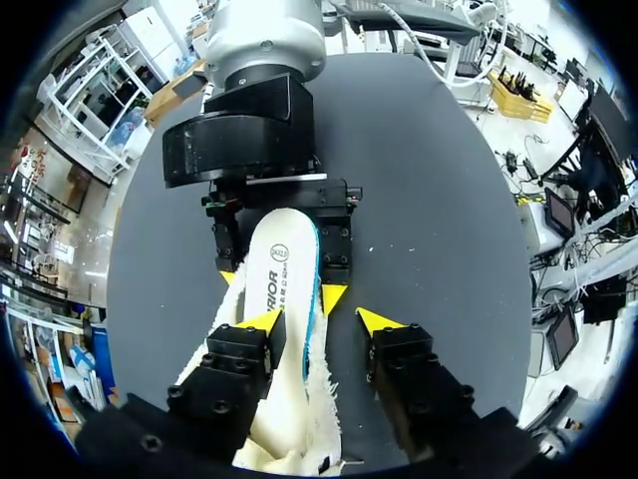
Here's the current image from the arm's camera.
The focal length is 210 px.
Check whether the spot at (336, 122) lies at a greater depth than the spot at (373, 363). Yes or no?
Yes
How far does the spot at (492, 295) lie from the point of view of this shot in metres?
0.152
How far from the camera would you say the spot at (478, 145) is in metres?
0.207
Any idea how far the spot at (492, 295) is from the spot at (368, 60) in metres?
0.446
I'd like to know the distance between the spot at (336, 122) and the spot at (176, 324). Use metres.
0.333
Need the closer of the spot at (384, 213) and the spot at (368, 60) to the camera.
spot at (384, 213)
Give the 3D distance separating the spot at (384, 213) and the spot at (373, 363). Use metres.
0.150
